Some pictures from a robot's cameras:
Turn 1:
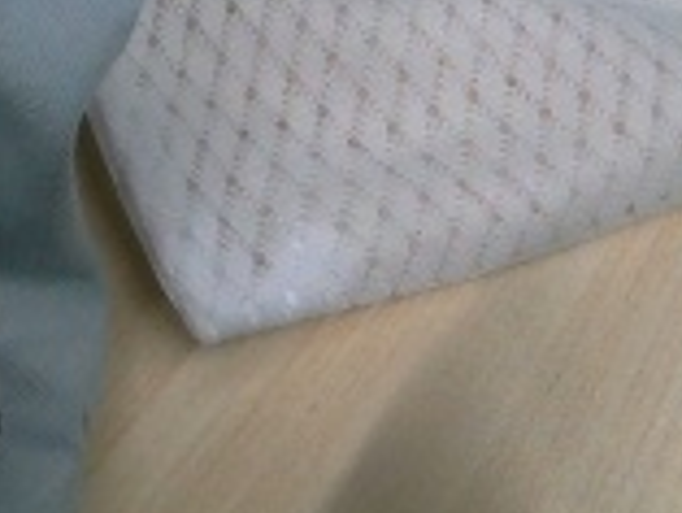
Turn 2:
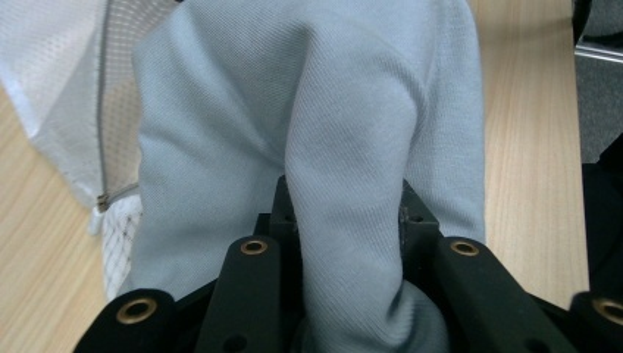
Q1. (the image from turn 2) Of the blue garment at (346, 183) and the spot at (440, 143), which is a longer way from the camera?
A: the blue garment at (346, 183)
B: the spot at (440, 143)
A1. B

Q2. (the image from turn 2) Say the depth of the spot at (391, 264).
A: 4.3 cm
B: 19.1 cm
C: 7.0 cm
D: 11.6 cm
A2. C

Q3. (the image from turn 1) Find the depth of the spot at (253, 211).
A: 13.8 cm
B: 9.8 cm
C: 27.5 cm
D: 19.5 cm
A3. A

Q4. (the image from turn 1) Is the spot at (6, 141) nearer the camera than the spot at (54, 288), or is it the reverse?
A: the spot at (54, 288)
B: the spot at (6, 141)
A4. B

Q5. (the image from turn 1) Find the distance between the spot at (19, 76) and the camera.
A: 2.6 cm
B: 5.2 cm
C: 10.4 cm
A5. C

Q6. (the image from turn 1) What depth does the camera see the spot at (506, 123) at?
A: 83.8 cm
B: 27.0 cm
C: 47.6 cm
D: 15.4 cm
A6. D

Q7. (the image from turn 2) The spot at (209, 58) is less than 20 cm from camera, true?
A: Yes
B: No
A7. A

